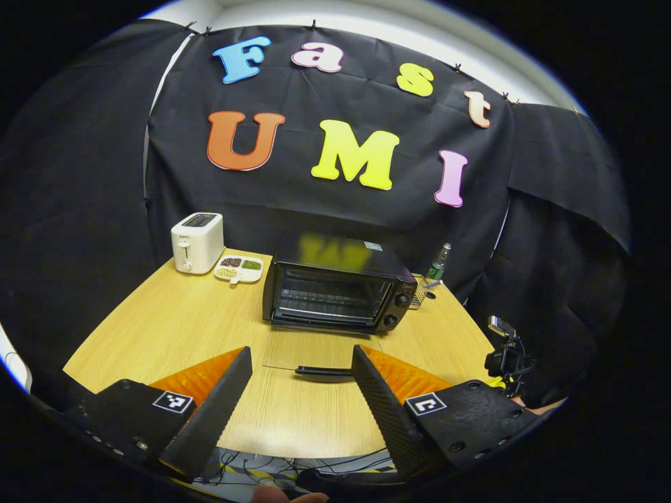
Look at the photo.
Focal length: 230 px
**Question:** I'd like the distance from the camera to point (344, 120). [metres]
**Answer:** 0.755 metres

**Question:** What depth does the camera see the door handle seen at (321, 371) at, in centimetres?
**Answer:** 34.2 centimetres

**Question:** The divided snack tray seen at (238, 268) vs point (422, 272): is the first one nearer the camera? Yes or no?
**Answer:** yes

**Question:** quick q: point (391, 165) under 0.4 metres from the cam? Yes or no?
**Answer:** no

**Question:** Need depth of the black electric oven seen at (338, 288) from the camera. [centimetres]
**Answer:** 57.7 centimetres

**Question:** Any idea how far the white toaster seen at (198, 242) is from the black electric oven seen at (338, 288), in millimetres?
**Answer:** 408 millimetres

